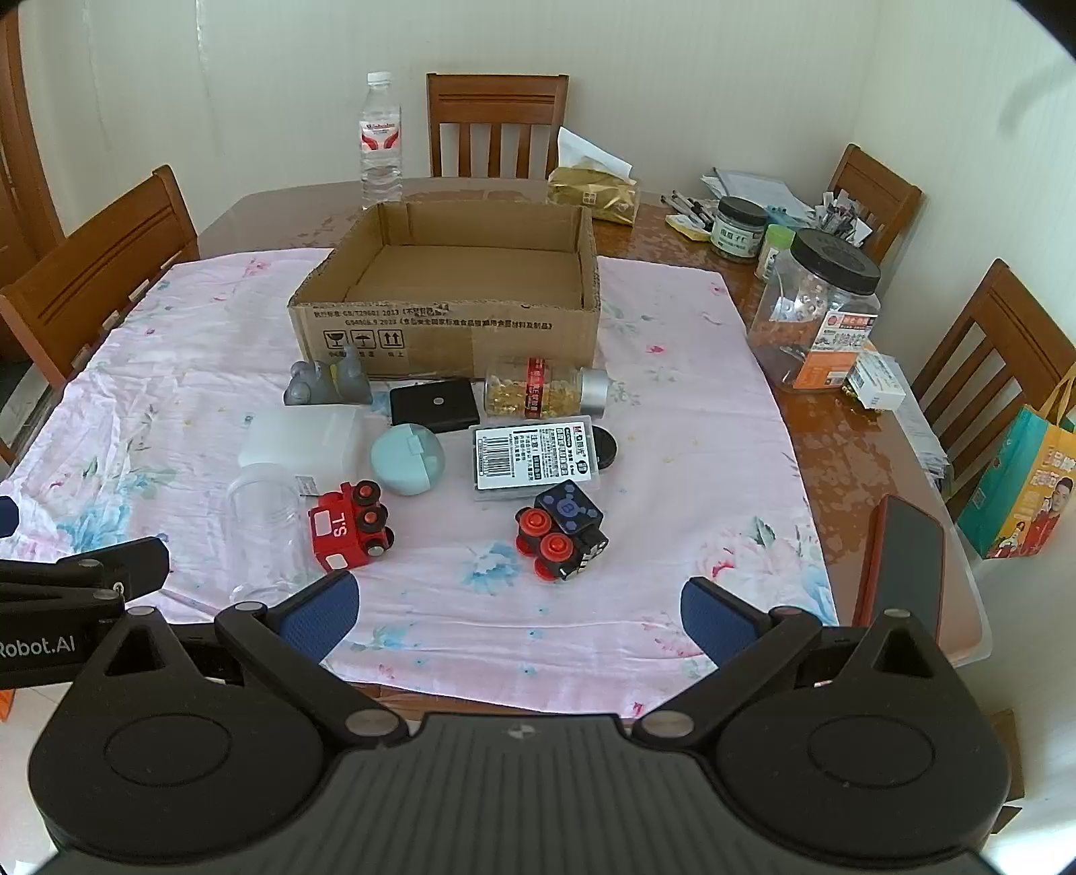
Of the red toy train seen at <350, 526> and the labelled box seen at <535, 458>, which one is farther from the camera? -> That's the labelled box.
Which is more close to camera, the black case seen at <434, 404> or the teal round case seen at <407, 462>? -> Closer: the teal round case
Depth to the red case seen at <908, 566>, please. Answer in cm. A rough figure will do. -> 30 cm, roughly.
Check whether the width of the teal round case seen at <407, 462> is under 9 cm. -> Yes.
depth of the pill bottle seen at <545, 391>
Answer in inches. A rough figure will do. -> I'd say 14 in.
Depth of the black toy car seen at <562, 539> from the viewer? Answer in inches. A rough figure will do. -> Looks like 12 in.
